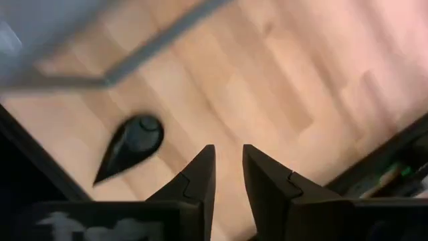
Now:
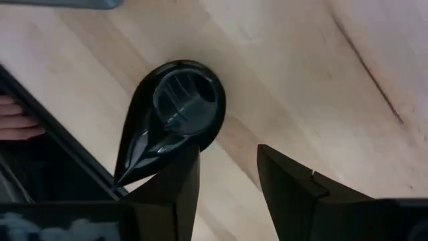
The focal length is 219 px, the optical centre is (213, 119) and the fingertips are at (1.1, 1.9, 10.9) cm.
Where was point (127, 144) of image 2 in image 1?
[108, 158]
